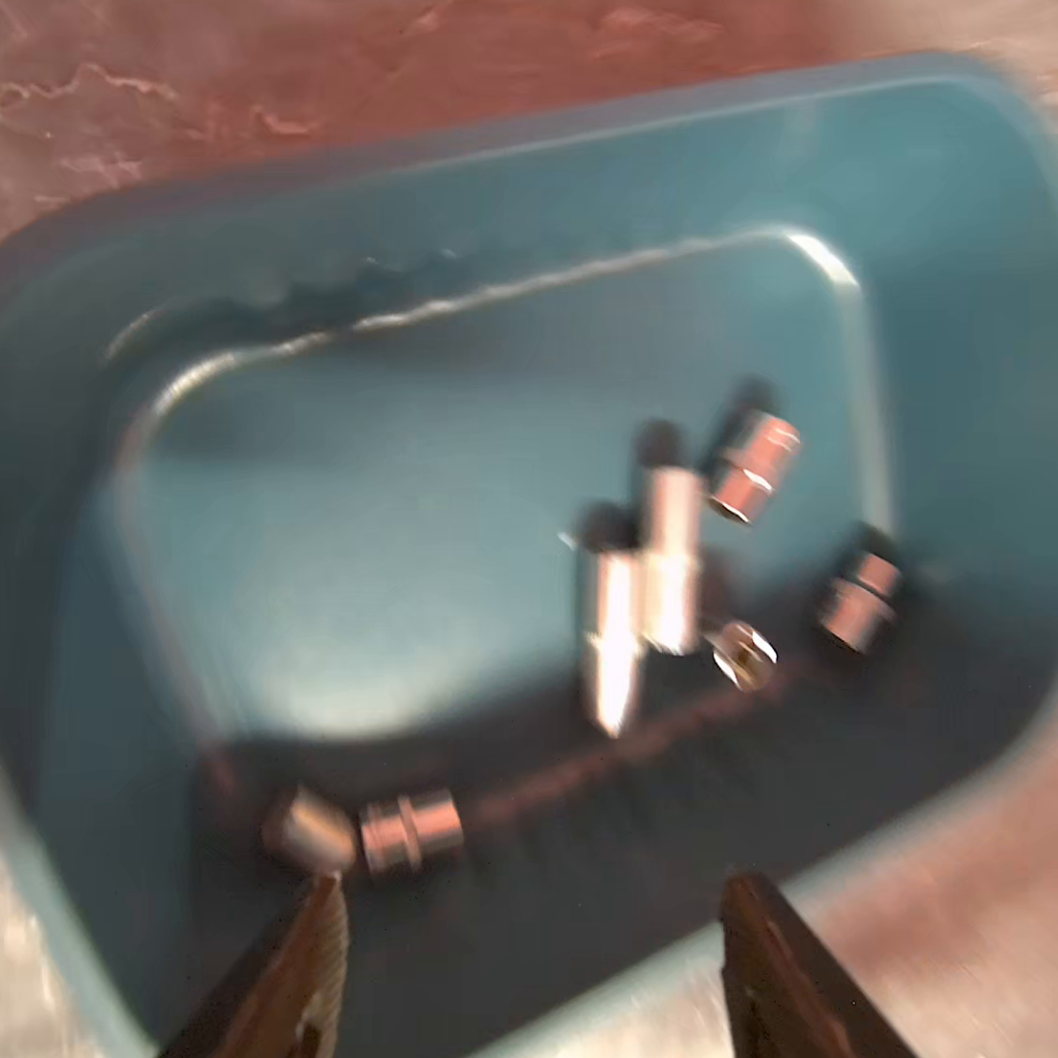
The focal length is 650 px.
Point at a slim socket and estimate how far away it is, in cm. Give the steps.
Position in the image: (612, 601)
Opposite edges: (610, 735), (617, 550)
Span in pixels = √((617 - 610)² + (735 - 550)²) = 185 px
Real span ≈ 5.1 cm
Distance = focal length × real span / span in pixels = 650 × 5.1 / 185 = 17.9 cm
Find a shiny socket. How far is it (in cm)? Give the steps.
Position in the image: (753, 465)
Opposite edges: (720, 513), (785, 420)
Span in pixels = √((785 - 720)² + (513 - 420)²) = 113 px
Real span ≈ 3.2 cm
Distance = focal length × real span / span in pixels = 650 × 3.2 / 113 = 18.4 cm
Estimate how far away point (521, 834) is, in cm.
18.5
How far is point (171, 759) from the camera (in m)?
0.151
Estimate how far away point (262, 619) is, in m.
0.165
